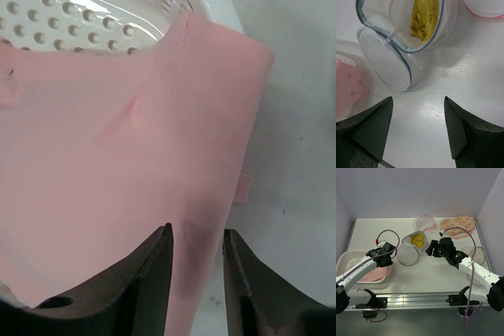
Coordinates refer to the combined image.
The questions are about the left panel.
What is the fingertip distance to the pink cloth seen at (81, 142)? Around 110 millimetres, I'd say.
